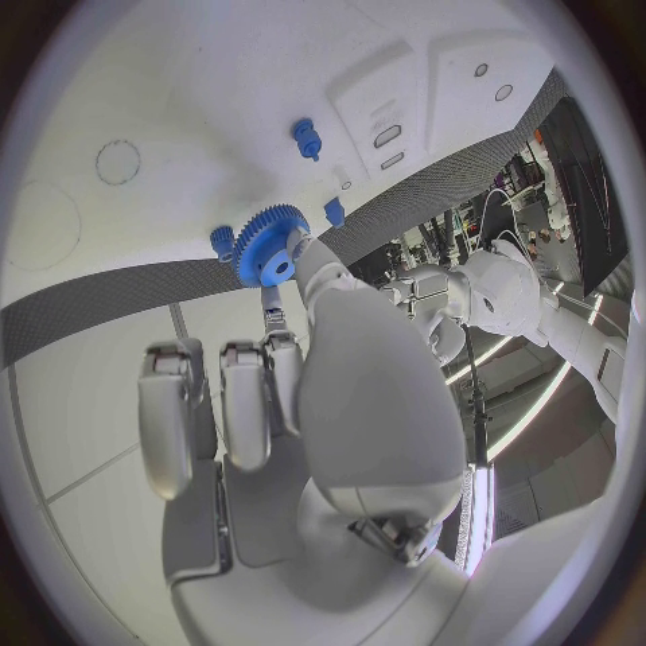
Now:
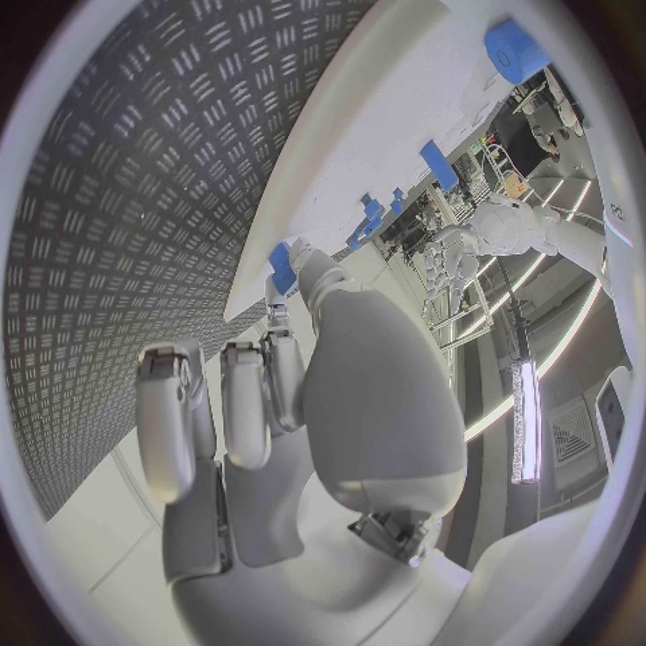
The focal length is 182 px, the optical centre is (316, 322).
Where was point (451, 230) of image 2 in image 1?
[433, 272]
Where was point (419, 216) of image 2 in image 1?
[387, 274]
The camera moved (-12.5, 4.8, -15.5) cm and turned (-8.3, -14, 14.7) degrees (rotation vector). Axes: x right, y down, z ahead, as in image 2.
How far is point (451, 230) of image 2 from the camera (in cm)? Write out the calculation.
In image 1: (433, 272)
Lens distortion: too large to triangulate
Depth by eye ≈ 28.9 cm
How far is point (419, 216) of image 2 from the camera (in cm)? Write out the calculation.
In image 1: (387, 274)
Lens distortion: too large to triangulate
Depth by eye ≈ 158.7 cm
